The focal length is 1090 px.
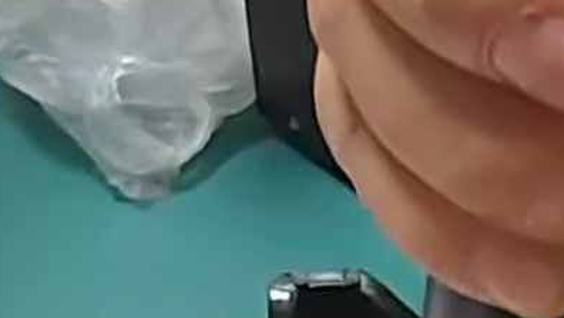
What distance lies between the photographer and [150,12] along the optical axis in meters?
0.42

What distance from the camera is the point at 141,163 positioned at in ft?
1.38

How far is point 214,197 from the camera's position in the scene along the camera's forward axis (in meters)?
0.43

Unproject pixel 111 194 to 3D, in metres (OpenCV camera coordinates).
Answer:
(-0.065, 0.013, 0.425)

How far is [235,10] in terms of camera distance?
42.9 centimetres

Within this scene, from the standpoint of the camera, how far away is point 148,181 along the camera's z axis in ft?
1.39

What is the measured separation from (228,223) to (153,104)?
5.5 cm

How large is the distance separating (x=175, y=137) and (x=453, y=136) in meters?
0.30

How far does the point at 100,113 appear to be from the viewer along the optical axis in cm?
41.3

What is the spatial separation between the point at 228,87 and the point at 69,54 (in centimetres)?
6.4

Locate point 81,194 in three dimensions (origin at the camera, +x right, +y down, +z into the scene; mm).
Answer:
(-78, 14, 429)

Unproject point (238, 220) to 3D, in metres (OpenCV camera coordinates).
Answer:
(-0.017, 0.024, 0.432)

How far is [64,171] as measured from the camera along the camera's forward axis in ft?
1.44

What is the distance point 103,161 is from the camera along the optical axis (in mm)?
424

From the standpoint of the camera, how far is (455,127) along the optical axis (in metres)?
0.13
